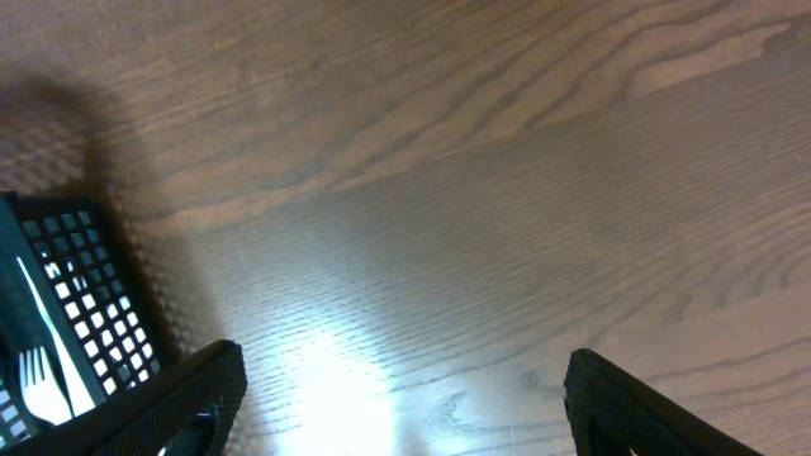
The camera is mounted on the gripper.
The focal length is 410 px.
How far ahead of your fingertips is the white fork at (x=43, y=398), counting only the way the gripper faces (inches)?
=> around 5.6 in
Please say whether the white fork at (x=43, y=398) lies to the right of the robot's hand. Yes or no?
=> no
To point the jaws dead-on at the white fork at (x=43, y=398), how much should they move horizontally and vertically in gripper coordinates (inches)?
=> left: 10.2 in, down: 6.4 in
